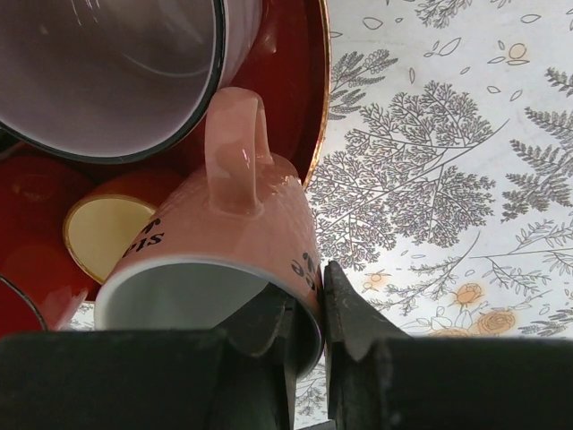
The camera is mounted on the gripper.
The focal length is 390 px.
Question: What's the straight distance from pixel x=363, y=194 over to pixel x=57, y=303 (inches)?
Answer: 7 in.

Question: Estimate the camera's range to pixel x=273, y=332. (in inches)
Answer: 3 in.

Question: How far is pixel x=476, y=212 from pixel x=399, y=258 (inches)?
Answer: 2 in.

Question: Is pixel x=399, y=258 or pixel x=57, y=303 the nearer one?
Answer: Pixel x=57, y=303.

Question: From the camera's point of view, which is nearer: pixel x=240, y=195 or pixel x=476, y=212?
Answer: Pixel x=240, y=195.

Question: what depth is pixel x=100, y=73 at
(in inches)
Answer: 6 in.

